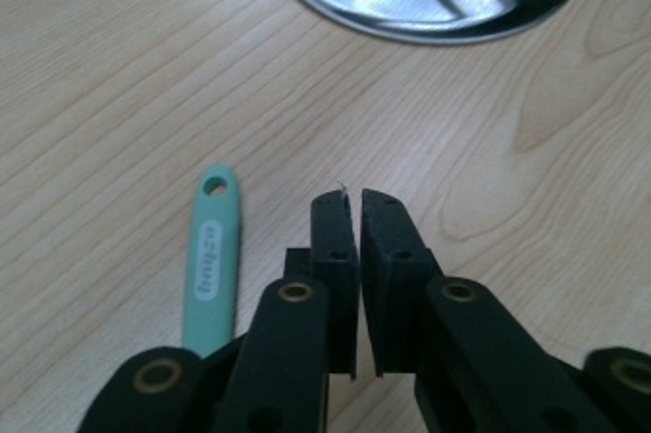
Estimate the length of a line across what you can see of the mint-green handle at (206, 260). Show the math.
Real span ≈ 1.6 cm
Edges: (186, 259), (238, 263)
Span in the image = sqrt((238 - 186)^2 + (263 - 259)^2) = 52 px
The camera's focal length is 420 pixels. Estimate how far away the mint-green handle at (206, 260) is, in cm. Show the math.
Depth = focal length * real span / span in the image = 420 * 1.6 / 52 = 12.9 cm
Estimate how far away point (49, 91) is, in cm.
15.8
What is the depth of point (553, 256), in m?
0.13
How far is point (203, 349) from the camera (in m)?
0.11
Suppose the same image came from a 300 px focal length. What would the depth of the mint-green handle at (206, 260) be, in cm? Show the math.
Depth = focal length * real span / span in the image = 300 * 1.6 / 52 = 9.2 cm
